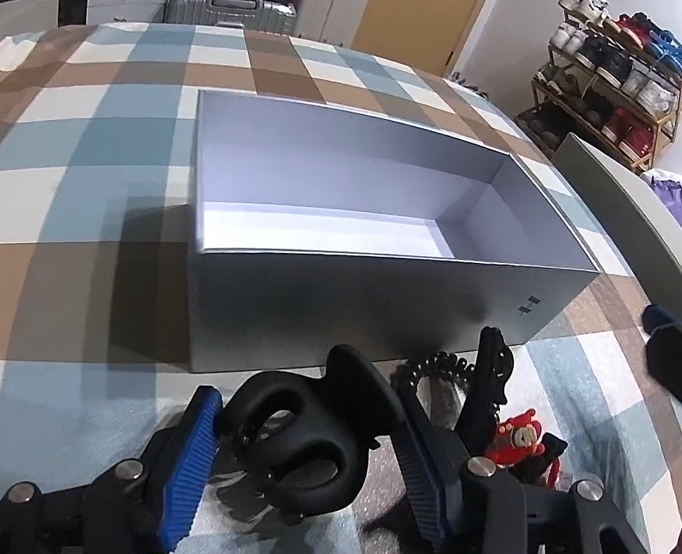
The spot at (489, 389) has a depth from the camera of 14.0 centimeters.
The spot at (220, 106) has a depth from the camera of 14.8 centimeters.
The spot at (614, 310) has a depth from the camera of 27.8 centimeters.
